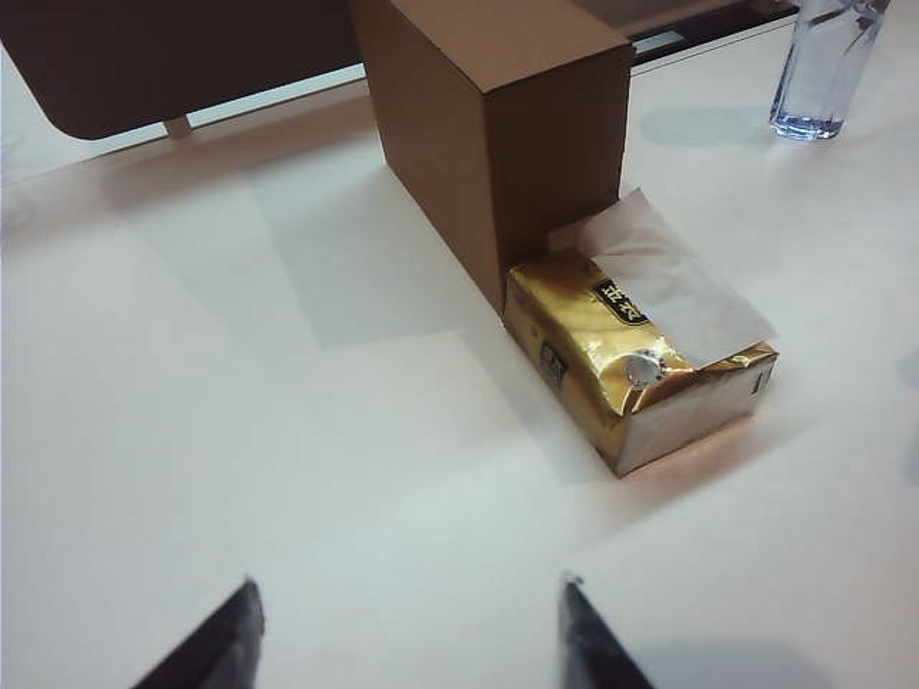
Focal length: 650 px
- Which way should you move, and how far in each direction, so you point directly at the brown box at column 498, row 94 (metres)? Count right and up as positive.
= (0.020, 0.031)
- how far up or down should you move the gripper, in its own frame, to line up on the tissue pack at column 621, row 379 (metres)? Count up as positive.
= -0.103
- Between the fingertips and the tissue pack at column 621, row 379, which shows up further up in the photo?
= the tissue pack at column 621, row 379
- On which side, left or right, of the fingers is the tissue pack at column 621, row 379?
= right
